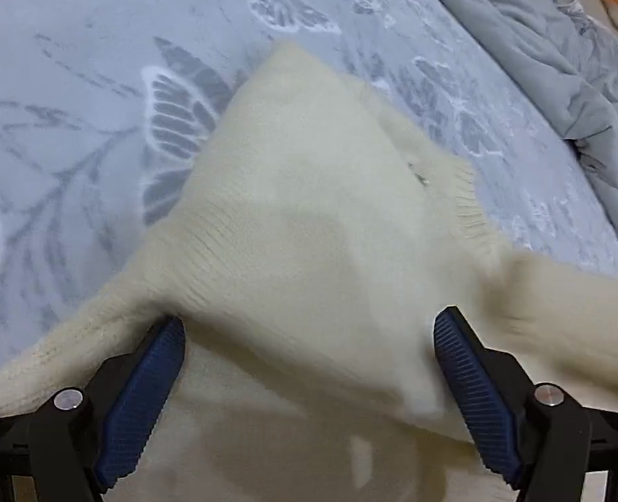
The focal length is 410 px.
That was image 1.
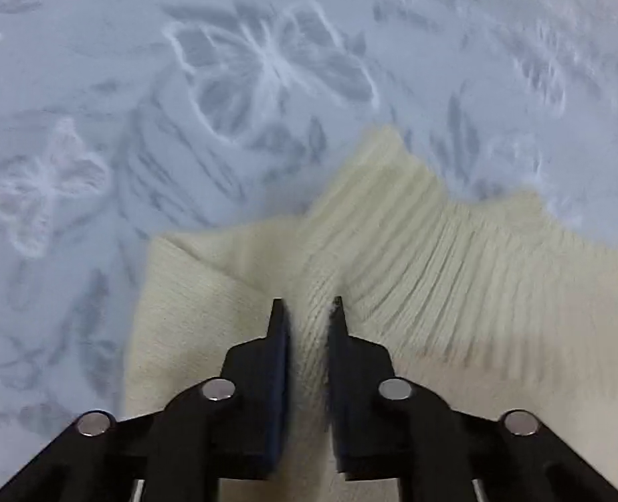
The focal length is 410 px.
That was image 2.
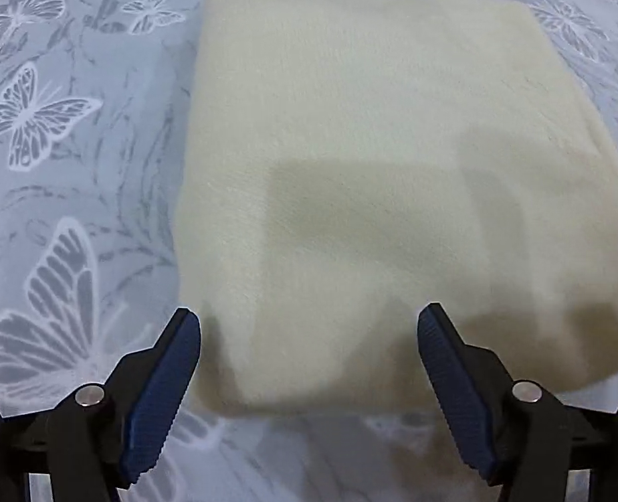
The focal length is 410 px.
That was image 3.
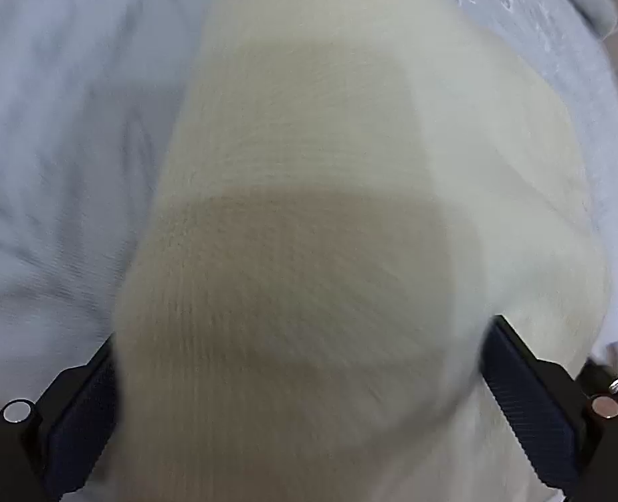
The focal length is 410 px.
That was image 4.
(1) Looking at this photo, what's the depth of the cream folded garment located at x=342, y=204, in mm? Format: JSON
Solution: {"result_mm": 87}
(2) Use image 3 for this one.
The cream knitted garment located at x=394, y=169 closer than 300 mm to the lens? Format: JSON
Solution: {"result": true}
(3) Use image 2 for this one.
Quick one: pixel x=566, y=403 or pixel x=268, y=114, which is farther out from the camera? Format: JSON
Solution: {"result": "pixel x=268, y=114"}
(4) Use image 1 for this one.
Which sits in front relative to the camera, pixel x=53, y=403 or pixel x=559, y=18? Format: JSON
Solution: {"result": "pixel x=53, y=403"}
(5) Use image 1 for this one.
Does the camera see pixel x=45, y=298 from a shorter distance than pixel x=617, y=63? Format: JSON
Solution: {"result": true}
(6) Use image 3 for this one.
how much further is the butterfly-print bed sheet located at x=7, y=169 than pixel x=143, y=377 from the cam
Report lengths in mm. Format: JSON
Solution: {"result_mm": 145}
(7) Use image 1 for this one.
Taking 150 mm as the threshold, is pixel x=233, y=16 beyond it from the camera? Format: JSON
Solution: {"result": true}
